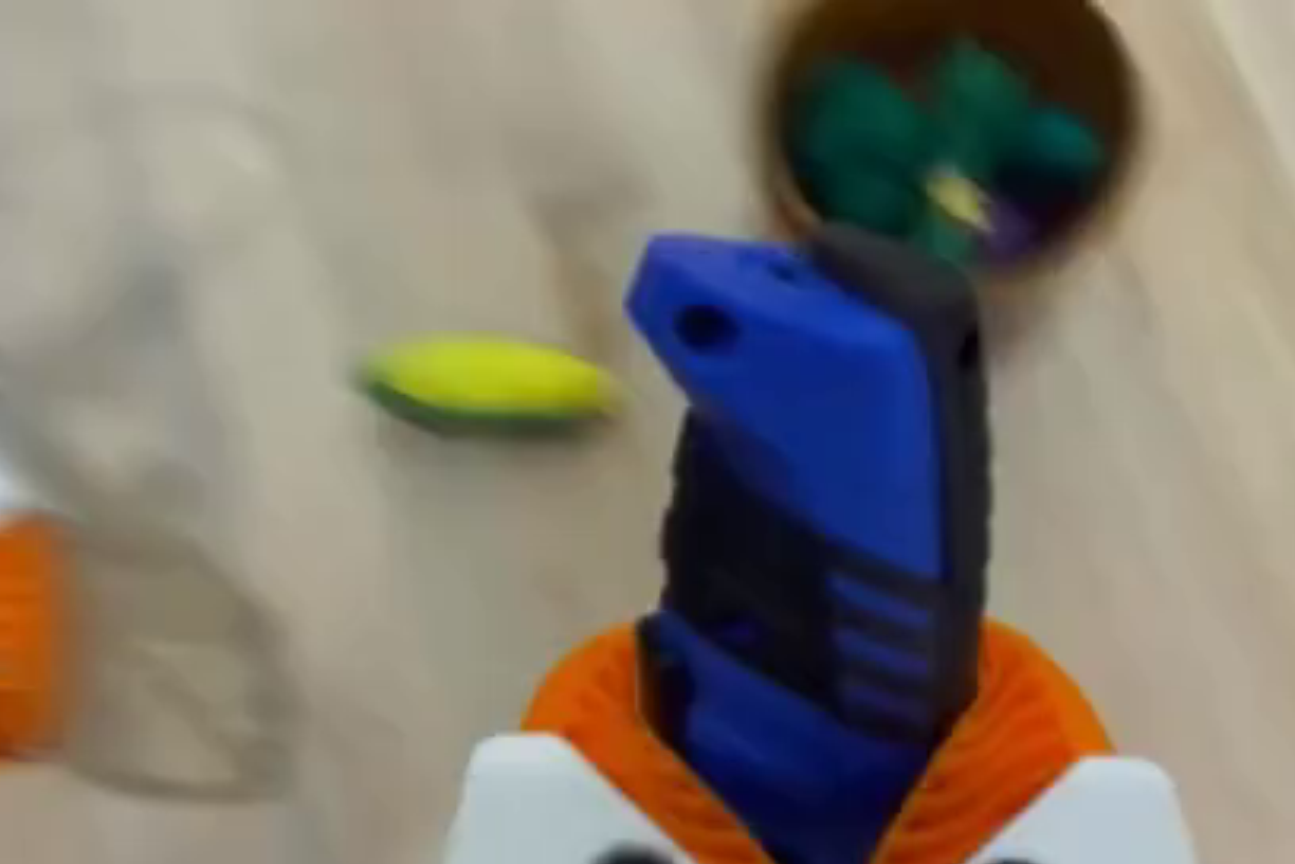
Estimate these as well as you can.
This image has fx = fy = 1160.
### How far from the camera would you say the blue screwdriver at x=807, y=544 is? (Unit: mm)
Maybe 148 mm.

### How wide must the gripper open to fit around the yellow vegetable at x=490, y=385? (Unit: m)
0.04 m

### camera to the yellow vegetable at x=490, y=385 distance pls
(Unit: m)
About 0.44 m from the camera.

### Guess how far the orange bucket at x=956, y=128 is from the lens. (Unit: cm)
46 cm from the camera.

